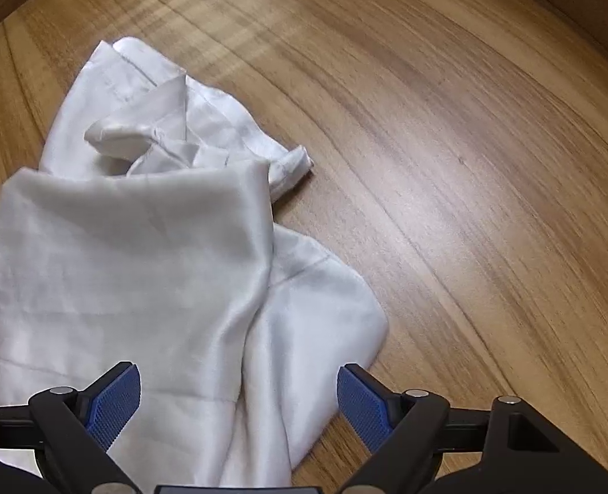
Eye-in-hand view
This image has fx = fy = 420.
| camera-to-pixel 2,95 distance | 30.4 centimeters. |
| closer to viewer pixel 223,434 vs pixel 348,93 | Pixel 223,434. |
| pixel 65,57 / pixel 94,72 distance | 8.5 centimeters. |
| pixel 65,57 depth | 30.6 centimeters. |
| farthest of pixel 100,194 and pixel 94,72 | Pixel 94,72. |
| spatial distance pixel 348,93 to pixel 318,99 | 1.9 centimeters. |
| pixel 318,99 camera range | 26.0 centimeters. |
| measured distance pixel 100,194 to pixel 2,95 | 22.3 centimeters. |
